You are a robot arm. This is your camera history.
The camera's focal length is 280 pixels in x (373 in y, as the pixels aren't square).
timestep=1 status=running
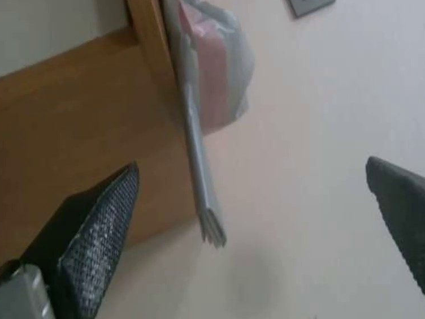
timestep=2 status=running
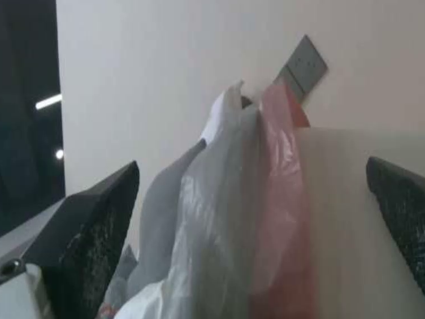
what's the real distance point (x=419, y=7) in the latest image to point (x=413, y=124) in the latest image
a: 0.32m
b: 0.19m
b: 0.19m

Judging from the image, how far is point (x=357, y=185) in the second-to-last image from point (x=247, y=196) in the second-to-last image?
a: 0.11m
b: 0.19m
b: 0.19m

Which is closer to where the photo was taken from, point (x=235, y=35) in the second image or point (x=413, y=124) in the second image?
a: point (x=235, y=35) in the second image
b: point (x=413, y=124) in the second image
b: point (x=413, y=124) in the second image

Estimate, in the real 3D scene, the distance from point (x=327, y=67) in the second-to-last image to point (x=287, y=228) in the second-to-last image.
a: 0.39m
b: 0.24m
b: 0.24m

